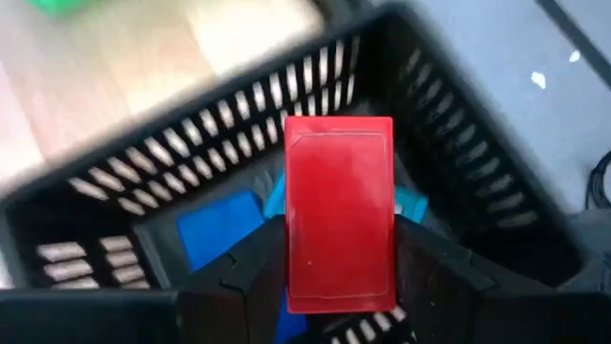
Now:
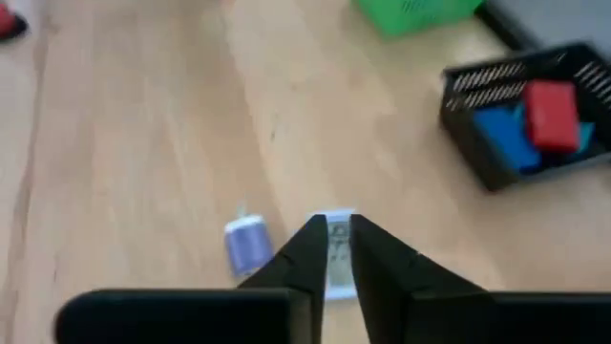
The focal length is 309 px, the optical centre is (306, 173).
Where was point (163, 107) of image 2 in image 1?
out of view
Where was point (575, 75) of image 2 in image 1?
[399, 79]
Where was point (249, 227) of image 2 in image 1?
out of view
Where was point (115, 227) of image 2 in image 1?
out of view
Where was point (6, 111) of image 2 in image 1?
out of view
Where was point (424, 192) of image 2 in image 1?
out of view
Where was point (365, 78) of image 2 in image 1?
out of view
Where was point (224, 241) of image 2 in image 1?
out of view
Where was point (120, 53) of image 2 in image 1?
out of view
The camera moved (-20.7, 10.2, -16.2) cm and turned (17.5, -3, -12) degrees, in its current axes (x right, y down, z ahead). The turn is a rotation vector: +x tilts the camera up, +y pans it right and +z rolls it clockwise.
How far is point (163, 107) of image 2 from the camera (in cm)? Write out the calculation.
Match in image 1: out of view, so can't triangulate
Estimated depth ~ 29.6 cm
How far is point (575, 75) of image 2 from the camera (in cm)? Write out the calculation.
Match in image 1: (399, 79)
Lens distortion: small
Corrected for the turn = (399, 79) rotated by (-17.5, 3, 12) degrees = (421, 197)
Parallax in x = 421 - 575 = -154 px
Pixels from centre = 421 - 306 = 115 px
Depth = (focal length * move right - pixels from centre * move ahead) / parallax = (309 * (-20.7) - 115 * (-16.2)) / (-154) = (-6396.3 - (-1863)) / (-154) = -4533.3 / (-154) = 29.4 cm
